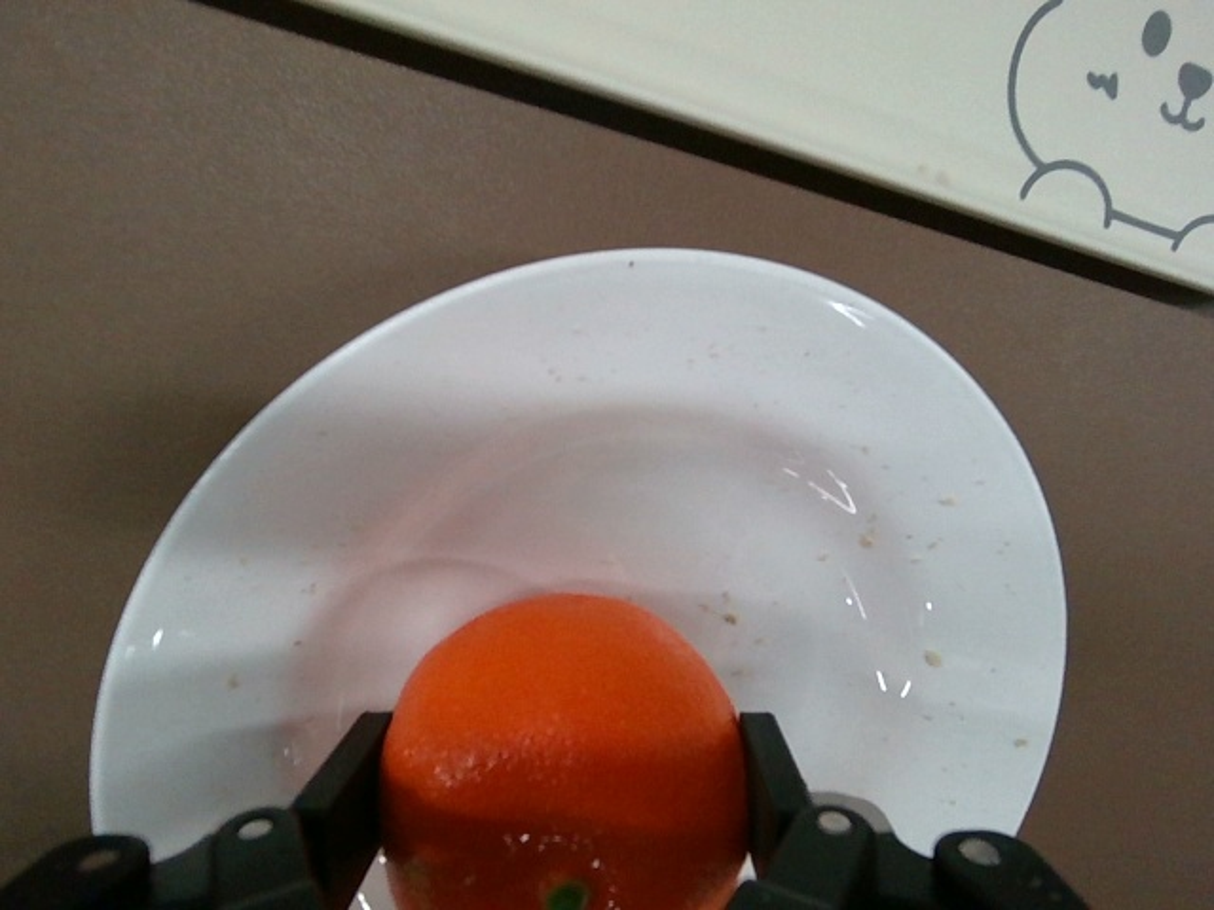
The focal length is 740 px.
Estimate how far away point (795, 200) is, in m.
0.181
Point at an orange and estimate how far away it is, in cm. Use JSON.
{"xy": [562, 749], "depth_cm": 12.6}
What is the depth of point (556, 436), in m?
0.169
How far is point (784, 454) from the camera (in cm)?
17.7
